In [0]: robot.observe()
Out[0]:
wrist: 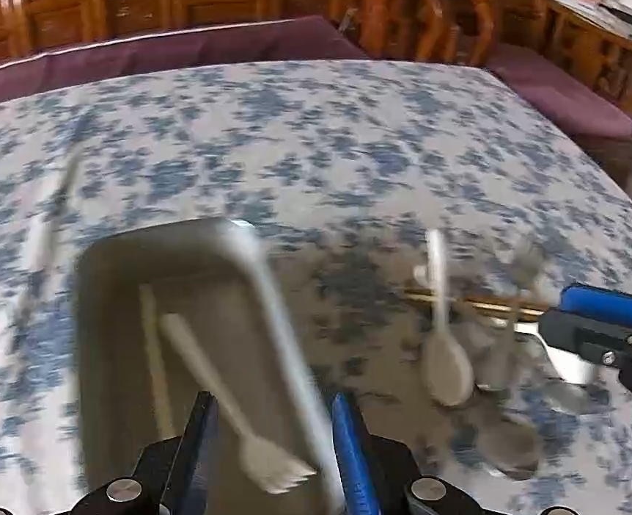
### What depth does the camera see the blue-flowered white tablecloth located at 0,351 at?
26 centimetres.

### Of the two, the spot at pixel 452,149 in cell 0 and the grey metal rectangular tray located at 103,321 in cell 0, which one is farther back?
The spot at pixel 452,149 in cell 0.

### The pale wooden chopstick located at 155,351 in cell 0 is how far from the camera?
28 centimetres.

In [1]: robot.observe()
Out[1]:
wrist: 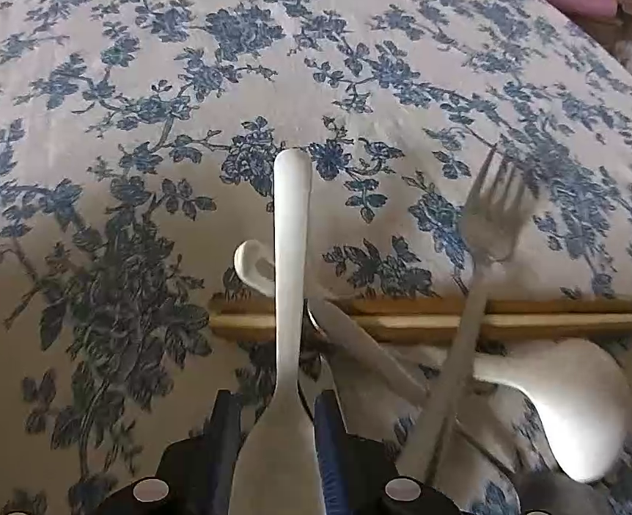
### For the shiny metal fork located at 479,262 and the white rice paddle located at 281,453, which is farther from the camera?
The shiny metal fork.

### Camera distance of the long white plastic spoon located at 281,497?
12 centimetres.

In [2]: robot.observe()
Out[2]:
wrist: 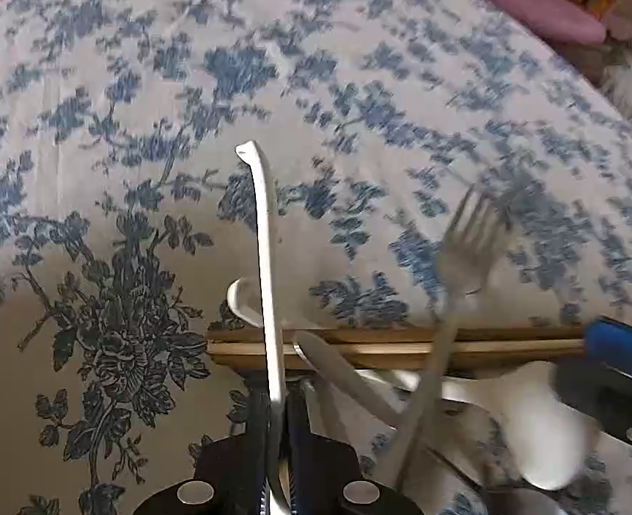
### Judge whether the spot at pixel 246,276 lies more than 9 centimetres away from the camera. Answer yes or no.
Yes.

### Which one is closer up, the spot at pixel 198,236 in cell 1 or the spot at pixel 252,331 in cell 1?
The spot at pixel 252,331 in cell 1.

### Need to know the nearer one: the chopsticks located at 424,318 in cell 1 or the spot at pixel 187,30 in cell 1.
The chopsticks located at 424,318 in cell 1.

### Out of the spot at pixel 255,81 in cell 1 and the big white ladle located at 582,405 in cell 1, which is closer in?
The big white ladle located at 582,405 in cell 1.

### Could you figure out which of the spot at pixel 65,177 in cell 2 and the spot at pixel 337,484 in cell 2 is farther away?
The spot at pixel 65,177 in cell 2.

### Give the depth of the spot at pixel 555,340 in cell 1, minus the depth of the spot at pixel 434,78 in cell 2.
-15 centimetres.

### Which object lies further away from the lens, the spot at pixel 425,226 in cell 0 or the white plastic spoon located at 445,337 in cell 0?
The spot at pixel 425,226 in cell 0.

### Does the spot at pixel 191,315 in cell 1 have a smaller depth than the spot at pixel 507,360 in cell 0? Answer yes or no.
Yes.

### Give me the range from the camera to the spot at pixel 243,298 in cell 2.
18 centimetres.

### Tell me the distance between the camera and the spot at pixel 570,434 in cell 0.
27 centimetres.

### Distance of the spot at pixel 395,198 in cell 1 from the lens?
20 centimetres.

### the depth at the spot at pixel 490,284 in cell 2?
21 centimetres.

